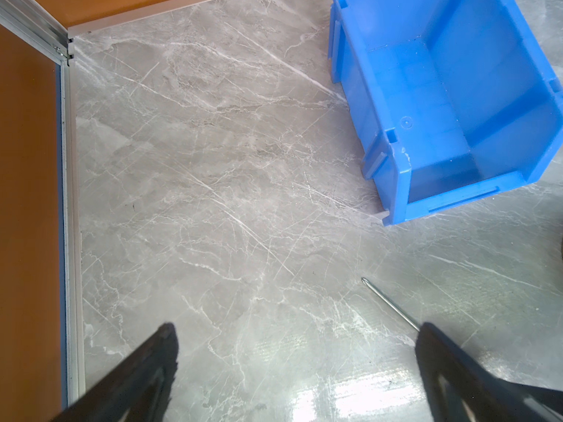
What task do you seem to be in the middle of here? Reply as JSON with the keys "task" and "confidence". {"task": "picking up or putting down a thin metal tool near a plastic bin", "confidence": "medium"}
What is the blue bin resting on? A grey marble-patterned surface
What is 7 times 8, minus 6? 50
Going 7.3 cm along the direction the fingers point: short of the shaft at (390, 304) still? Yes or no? Yes.
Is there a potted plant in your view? No, there isn't.
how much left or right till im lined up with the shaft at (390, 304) 11.0 cm right.
